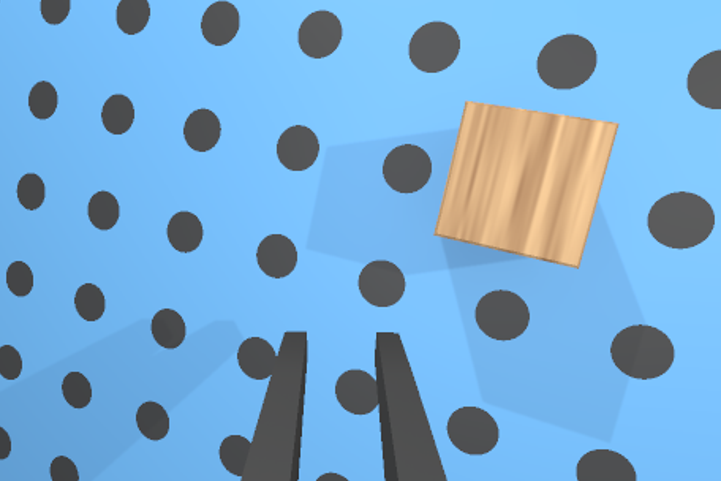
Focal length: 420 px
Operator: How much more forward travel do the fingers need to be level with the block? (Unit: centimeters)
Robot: 2.5cm.
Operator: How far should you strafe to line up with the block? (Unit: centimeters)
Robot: That's 5.8cm to the right.
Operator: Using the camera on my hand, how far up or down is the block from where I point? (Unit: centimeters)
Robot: The block is 4.4cm up.
